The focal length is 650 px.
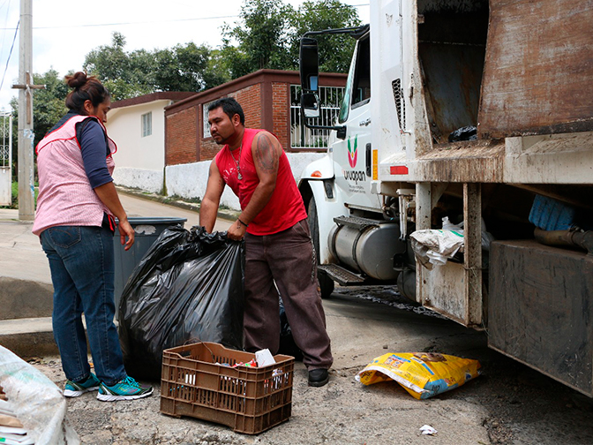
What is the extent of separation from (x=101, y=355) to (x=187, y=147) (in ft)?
56.7

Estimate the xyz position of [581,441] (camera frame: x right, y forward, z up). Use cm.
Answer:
(129, 296, -98)

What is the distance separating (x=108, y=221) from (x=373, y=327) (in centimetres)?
237

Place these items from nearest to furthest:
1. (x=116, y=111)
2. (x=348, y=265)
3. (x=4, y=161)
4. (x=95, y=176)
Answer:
1. (x=95, y=176)
2. (x=348, y=265)
3. (x=4, y=161)
4. (x=116, y=111)

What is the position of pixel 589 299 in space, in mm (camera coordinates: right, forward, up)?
(1089, 2444, -288)

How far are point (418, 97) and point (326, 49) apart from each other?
1516 centimetres

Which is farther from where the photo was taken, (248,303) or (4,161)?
(4,161)

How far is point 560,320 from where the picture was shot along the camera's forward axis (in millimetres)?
2601

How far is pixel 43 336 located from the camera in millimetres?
4254

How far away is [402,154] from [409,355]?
1263 mm

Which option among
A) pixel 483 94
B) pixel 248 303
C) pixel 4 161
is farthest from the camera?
pixel 4 161

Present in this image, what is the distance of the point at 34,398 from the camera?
265 centimetres

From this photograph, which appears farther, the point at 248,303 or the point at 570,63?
the point at 248,303

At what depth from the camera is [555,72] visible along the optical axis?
90.9 inches

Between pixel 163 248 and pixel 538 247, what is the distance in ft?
6.43

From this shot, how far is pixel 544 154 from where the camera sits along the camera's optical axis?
265cm

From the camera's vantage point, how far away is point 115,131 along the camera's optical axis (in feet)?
93.1

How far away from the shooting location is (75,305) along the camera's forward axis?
11.4 ft

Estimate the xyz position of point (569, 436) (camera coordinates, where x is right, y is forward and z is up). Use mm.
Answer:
(1253, 3008, -982)

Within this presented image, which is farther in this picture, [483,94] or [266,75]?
[266,75]

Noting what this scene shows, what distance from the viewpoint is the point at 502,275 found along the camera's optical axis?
3008 millimetres

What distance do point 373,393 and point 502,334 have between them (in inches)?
37.4

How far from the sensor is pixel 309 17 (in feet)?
61.5
